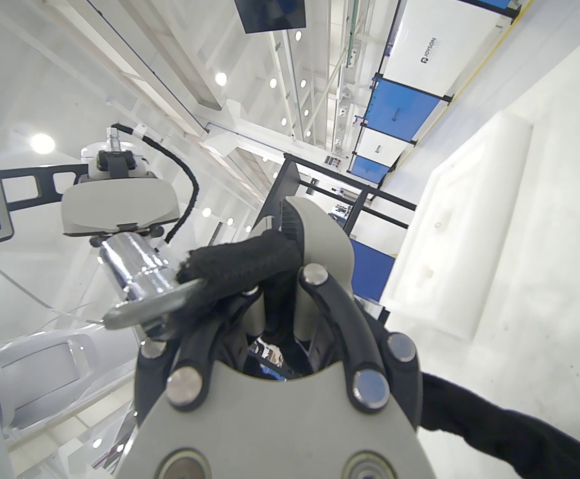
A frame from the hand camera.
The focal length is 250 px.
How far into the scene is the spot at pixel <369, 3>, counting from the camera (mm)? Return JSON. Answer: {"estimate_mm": 4048}
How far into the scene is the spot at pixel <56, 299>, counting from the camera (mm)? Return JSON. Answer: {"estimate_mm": 3634}
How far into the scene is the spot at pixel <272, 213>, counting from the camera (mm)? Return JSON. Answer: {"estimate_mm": 1037}
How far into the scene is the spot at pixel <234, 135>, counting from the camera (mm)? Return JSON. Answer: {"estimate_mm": 4523}
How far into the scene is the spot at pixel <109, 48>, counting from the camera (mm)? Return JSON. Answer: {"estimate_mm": 2364}
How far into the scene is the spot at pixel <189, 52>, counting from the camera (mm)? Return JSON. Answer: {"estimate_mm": 3150}
